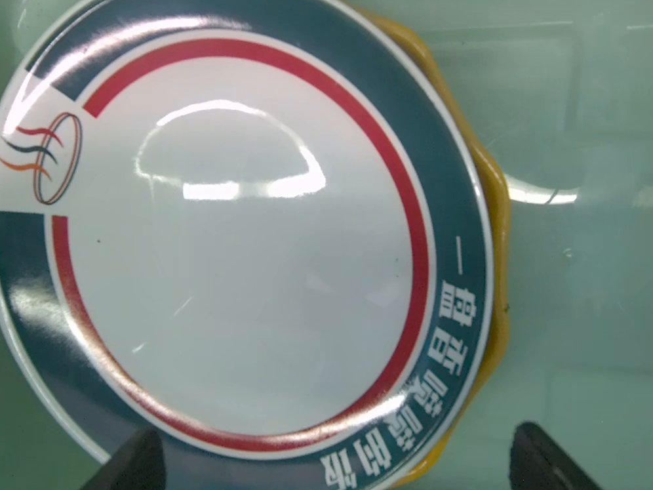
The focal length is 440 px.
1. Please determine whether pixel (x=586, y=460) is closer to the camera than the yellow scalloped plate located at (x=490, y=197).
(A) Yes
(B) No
(B)
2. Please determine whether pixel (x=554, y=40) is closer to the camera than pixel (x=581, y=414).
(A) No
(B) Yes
(B)
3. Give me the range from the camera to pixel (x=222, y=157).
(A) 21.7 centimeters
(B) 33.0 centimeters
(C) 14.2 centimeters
(C)
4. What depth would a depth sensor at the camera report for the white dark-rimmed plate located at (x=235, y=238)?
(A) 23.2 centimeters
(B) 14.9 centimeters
(B)
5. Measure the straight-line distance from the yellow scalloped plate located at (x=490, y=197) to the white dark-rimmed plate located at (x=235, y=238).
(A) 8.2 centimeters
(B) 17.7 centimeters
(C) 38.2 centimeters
(A)
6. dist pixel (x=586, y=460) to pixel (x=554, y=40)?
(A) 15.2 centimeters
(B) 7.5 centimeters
(A)
